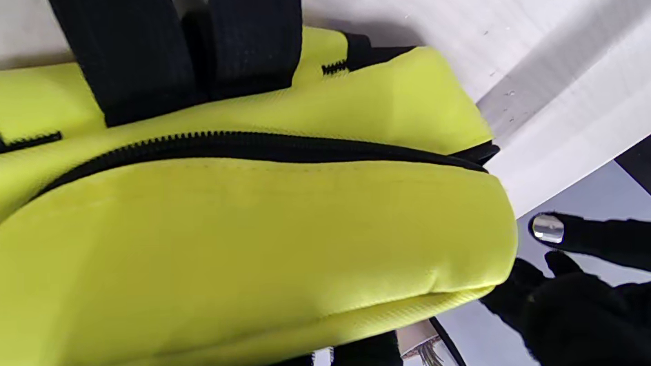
[request] Checking: how far is the spot at pixel [122, 112] from my camera right now?
1: 0.090 m
2: 0.058 m
[reply] 1
[request] How much extra distance from the camera does the spot at pixel [567, 108] have compared with the spot at pixel [161, 123]?
1: 0.244 m
2: 0.161 m
3: 0.106 m
4: 0.371 m
[reply] 1
[request] Compute the norm of the vector from the spot at pixel [112, 125] to the spot at pixel [161, 123]. Use metres.
[reply] 0.014 m.
[request] Looking from the camera, how much further away is the spot at pixel [503, 338] than the spot at pixel [386, 61]?
1: 1.666 m
2: 0.786 m
[reply] 2
